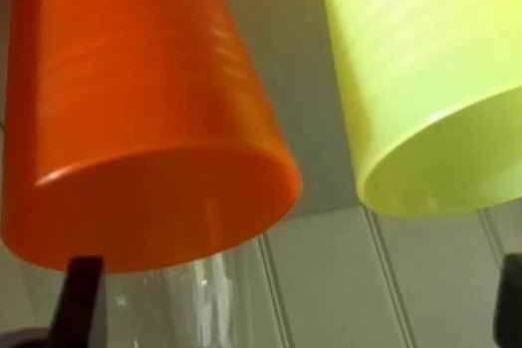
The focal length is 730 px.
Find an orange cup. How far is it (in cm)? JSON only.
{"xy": [138, 51], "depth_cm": 16.7}
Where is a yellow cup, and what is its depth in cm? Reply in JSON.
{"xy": [478, 19], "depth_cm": 16.8}
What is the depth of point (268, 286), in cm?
42.1
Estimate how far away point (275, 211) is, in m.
0.188
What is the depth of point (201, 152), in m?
0.157
